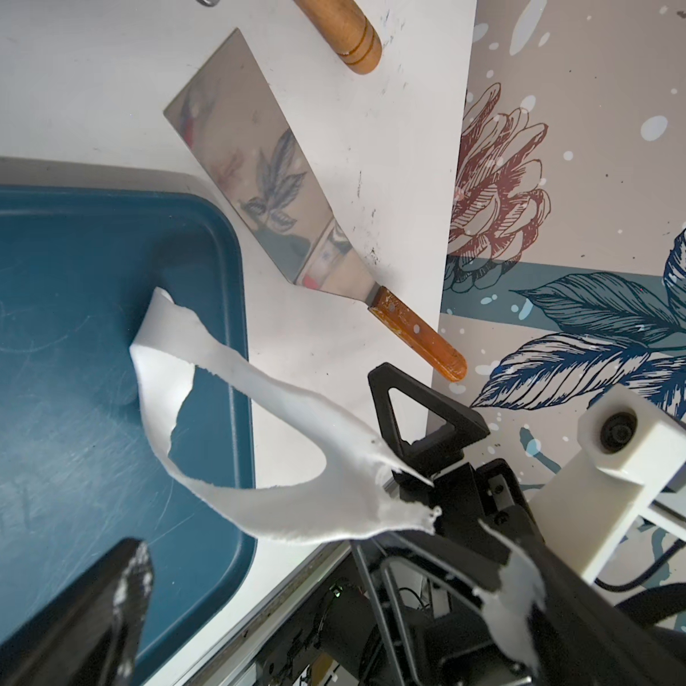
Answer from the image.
* **the scraper left or right of hand:** left
* **fingertips → the wooden rolling pin (inches):** 11
* **tool-frame up/down offset to the scraper (inches; use signs: + is up):** 4
* **TCP advance needed to reach the scraper (inches):** 8
